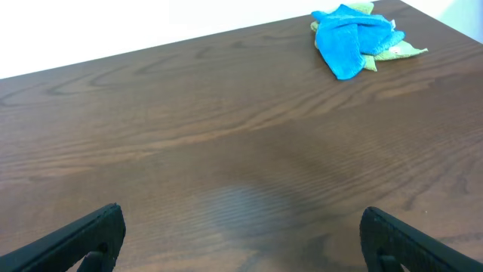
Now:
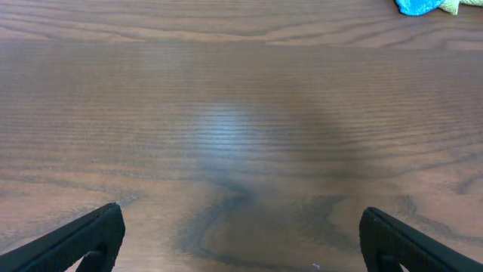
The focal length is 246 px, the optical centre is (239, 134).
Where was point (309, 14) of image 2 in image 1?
[273, 98]
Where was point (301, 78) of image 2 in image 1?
[279, 152]
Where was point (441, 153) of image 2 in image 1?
[389, 183]
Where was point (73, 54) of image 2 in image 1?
[113, 175]
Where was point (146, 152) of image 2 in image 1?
[184, 237]
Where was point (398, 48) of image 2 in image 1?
[342, 108]
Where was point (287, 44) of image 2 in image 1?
[263, 127]
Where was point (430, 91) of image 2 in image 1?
[372, 137]
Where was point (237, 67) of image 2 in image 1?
[232, 155]
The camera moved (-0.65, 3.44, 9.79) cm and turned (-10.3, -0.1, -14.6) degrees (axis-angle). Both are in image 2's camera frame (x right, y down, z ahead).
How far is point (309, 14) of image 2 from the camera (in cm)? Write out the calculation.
Same point in image 1: (273, 98)
Lens distortion: small
Corrected for the turn = (273, 98) rotated by (10.3, 0.1, 14.6) degrees = (289, 62)
Shift in y = 62 - 14 = 48 px
Pixels from centre = 62 - 134 = -72 px
Depth = (focal length × move down - pixels from centre × move ahead) / shift = (246 × 3.44 - (-72) × 9.79) / 48 = (846.24 - (-704.88)) / 48 = 1551.12 / 48 = 32.3 cm
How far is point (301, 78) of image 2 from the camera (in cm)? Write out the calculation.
Same point in image 1: (279, 152)
Lens distortion: small
Corrected for the turn = (279, 152) rotated by (10.3, 0.1, 14.6) degrees = (279, 118)
Shift in y = 118 - 78 = 40 px
Pixels from centre = 118 - 134 = -16 px
Depth = (focal length × move down - pixels from centre × move ahead) / shift = (246 × 3.44 - (-16) × 9.79) / 40 = (846.24 - (-156.64)) / 40 = 1002.88 / 40 = 25.1 cm
